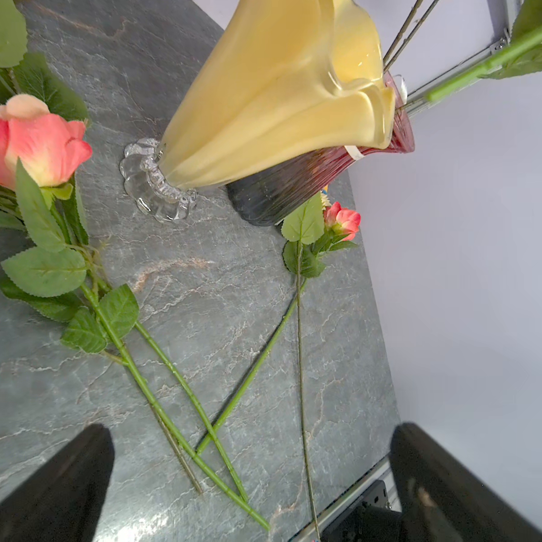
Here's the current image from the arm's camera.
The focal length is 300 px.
> If someone said the camera shows the leaf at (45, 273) on the gripper's right, would you agree or disagree?
disagree
> With y pointing up, when moving the mouse from the flower at (0, 136) to the leaf, is the vertical offset positive or negative?
negative
> Which of the leaf or the flower at (0, 136) survives longer if the picture is cropped downward from its top?
the leaf
